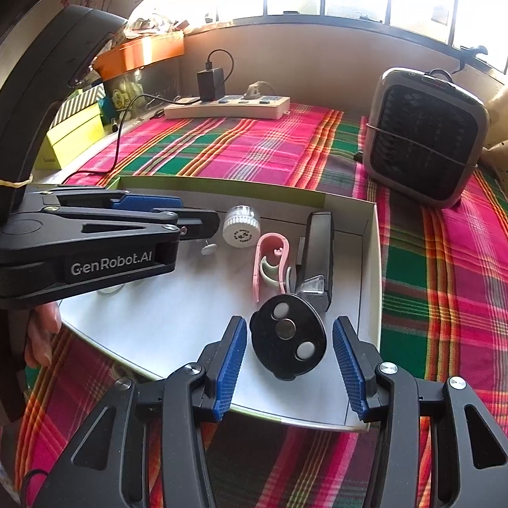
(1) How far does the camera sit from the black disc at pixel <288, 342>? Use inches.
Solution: 4.6 inches
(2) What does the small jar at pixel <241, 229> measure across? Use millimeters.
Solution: 26 millimeters
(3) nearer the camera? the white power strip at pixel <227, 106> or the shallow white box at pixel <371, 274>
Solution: the shallow white box
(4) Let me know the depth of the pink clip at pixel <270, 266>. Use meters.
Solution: 0.154 meters
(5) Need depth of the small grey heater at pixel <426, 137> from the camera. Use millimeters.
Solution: 172 millimeters
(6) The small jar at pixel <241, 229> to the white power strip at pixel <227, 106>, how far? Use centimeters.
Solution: 32.8 centimeters
